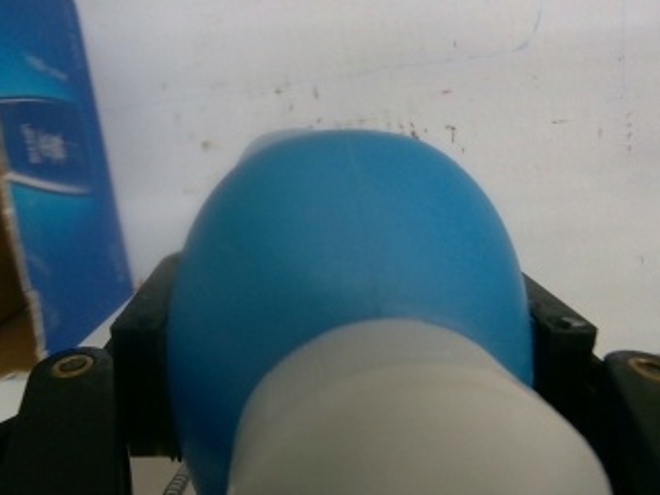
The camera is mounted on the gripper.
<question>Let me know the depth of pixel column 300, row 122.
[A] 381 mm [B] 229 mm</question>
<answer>A</answer>
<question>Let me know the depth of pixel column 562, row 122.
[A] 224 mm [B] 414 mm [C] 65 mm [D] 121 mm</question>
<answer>B</answer>
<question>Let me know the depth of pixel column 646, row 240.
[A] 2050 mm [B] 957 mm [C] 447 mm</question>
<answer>C</answer>
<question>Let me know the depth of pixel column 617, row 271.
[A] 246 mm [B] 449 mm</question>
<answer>B</answer>
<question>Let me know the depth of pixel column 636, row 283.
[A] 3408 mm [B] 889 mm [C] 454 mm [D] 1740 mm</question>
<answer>C</answer>
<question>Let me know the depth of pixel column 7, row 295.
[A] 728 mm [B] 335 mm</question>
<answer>B</answer>
